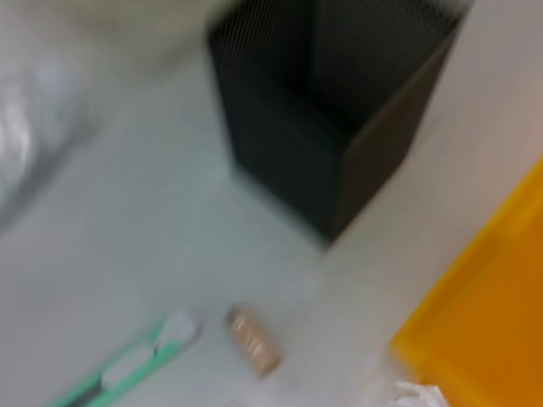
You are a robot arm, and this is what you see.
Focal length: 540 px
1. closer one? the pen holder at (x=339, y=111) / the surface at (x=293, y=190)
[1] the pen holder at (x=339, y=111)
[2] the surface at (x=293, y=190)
2
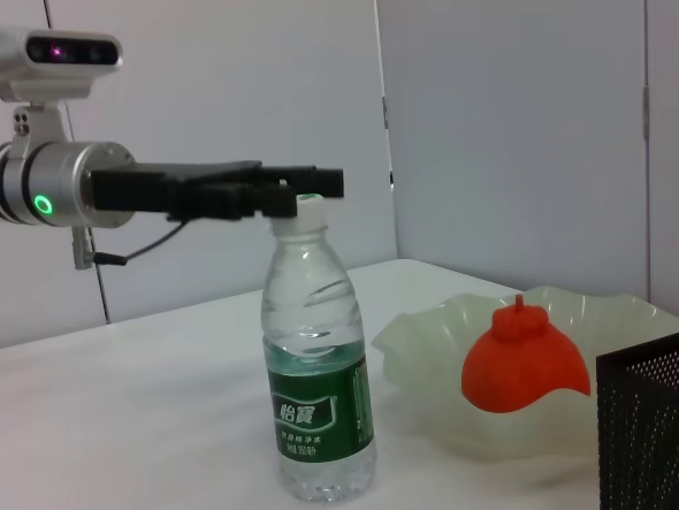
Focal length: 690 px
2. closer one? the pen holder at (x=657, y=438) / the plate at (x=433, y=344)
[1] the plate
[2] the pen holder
2
